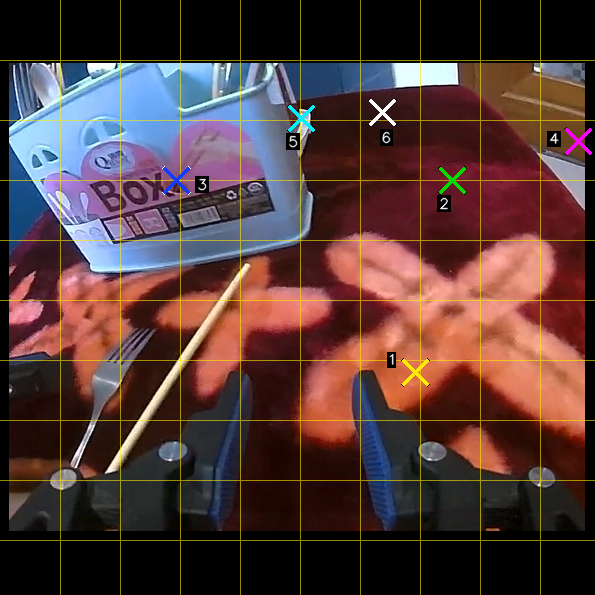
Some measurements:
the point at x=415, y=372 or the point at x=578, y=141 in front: the point at x=415, y=372
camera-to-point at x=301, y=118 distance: 340 mm
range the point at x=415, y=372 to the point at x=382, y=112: 313 mm
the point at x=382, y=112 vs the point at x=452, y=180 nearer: the point at x=452, y=180
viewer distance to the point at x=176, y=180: 207 mm
